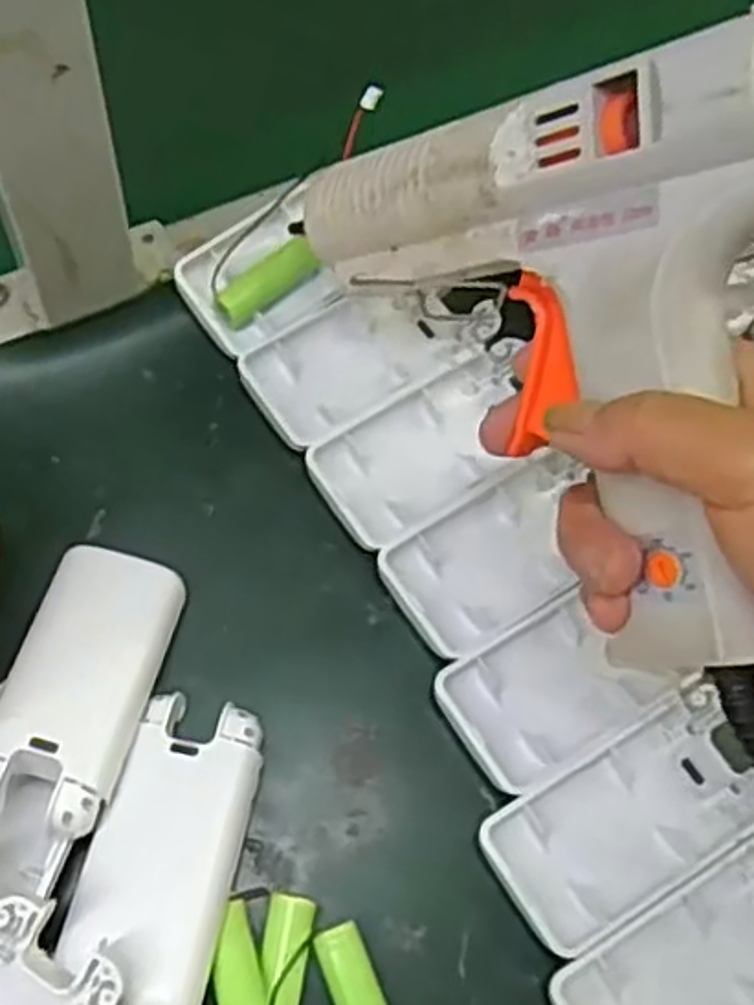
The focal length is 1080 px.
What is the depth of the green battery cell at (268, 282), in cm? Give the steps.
Endpoints: (221, 314), (312, 248)
Real size ≈ 4.3 cm
Size in pixels = sqrt((312 - 221)^2 + (314 - 248)^2) = 112 px
Depth = focal length * real size / size in pixels = 1080 * 4.3 / 112 = 41.5 cm
